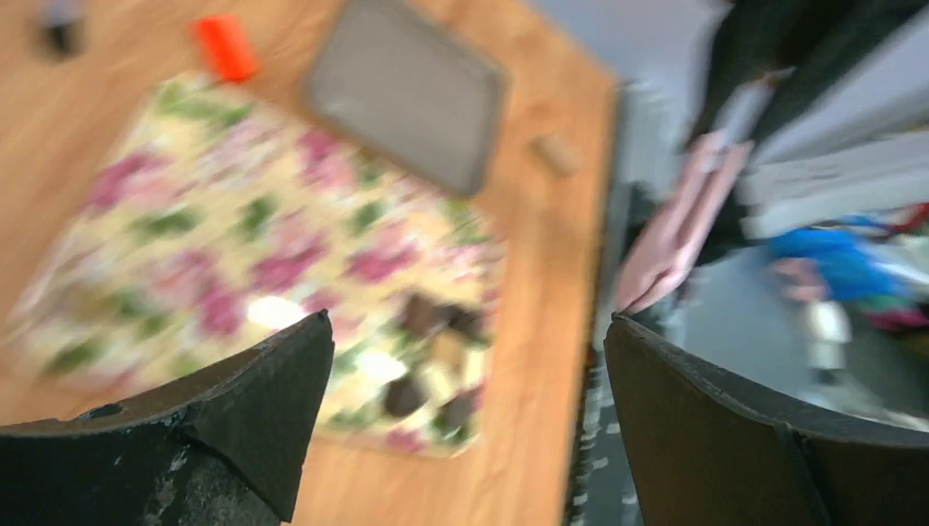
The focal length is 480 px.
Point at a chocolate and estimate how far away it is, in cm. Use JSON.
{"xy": [404, 397], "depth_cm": 35.4}
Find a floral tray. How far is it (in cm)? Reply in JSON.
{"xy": [250, 227], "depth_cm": 33.3}
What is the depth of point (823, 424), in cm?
7.0
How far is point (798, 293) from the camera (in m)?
0.812
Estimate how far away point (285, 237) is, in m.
0.344
